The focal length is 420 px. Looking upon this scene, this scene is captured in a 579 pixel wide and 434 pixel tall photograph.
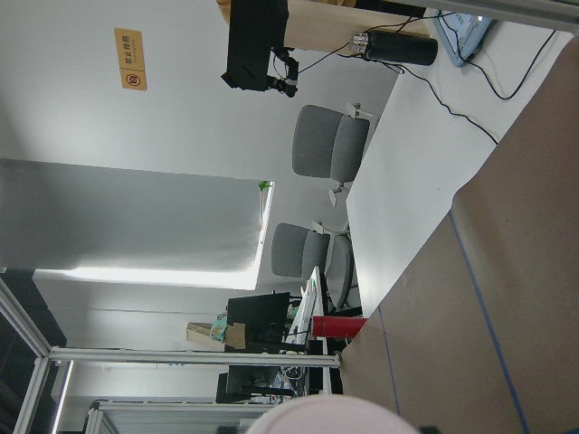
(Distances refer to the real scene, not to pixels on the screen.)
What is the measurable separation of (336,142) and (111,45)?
147.8 centimetres

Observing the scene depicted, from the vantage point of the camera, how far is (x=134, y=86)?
2.729m

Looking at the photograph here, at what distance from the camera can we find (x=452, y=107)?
3.296 feet

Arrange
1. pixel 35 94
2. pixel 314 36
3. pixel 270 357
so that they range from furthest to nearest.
pixel 35 94, pixel 270 357, pixel 314 36

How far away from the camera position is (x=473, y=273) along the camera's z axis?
70.1cm

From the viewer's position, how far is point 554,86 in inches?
21.65

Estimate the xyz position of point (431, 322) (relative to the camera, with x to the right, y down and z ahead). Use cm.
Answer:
(27.7, 21.1, 82.5)

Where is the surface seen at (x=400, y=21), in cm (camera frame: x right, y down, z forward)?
(30.4, -53.8, 115.6)

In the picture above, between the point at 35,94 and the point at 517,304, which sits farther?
the point at 35,94

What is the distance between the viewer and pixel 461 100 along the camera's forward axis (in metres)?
0.966

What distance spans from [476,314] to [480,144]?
1.254ft

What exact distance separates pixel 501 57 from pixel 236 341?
1823 millimetres

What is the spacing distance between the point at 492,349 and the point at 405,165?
0.702 metres

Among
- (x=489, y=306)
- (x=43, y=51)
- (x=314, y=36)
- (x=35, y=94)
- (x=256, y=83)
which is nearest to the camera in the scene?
(x=489, y=306)

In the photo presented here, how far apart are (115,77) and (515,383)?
277.1 cm

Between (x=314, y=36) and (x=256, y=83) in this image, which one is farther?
(x=256, y=83)

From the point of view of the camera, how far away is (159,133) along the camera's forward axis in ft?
9.923

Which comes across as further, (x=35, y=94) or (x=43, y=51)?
(x=35, y=94)

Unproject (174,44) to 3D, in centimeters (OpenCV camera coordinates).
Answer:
(-70.5, -103.6, 253.4)

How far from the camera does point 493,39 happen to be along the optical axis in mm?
860

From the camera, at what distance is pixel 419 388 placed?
0.855 m

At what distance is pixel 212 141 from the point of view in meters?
3.105

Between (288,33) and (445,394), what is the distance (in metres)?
0.948
